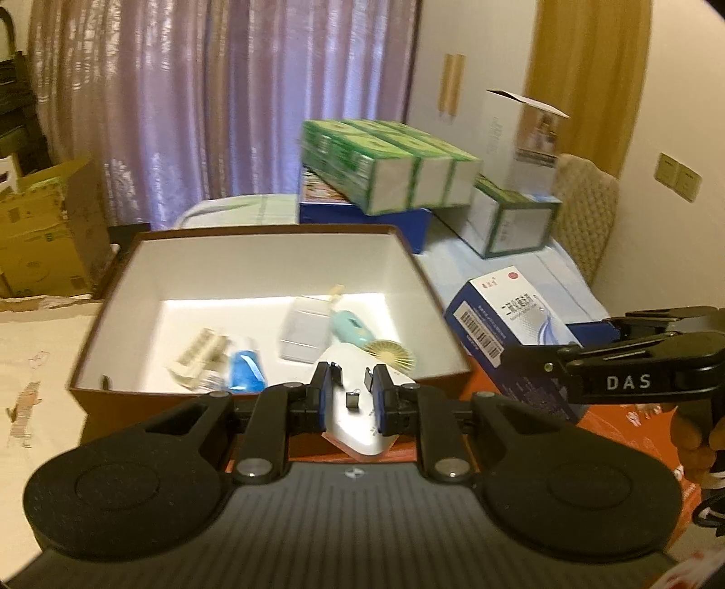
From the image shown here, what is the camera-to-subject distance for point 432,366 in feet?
1.12

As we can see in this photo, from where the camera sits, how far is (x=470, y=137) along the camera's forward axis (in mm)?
933

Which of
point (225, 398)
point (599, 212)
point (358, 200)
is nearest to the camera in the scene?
point (225, 398)

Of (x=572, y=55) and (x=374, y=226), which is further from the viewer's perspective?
(x=572, y=55)

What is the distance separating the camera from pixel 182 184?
142.8cm

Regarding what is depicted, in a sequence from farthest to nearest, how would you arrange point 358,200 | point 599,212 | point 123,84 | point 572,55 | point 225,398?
1. point 123,84
2. point 599,212
3. point 572,55
4. point 358,200
5. point 225,398

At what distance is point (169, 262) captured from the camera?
0.40 meters

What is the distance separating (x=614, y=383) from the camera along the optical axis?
118 mm

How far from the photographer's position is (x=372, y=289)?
502 mm

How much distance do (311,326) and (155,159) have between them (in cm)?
140.2

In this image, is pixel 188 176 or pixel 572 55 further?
pixel 188 176

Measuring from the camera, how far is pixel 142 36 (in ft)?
3.03

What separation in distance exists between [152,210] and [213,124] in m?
0.57

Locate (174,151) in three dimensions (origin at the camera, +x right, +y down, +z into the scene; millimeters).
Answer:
(-835, -632, 1319)

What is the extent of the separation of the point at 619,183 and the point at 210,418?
1.27m

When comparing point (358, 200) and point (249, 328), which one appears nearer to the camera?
point (249, 328)

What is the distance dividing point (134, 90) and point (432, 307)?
1565mm

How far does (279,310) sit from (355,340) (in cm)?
12.7

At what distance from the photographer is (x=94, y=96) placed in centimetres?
101.5

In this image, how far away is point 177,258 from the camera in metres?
0.40

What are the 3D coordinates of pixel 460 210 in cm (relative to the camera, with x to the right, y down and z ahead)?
(21.8, -16.1, 66.3)

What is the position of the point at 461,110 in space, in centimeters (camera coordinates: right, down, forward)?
(34.6, -57.5, 95.3)

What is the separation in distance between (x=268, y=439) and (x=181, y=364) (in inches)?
12.65
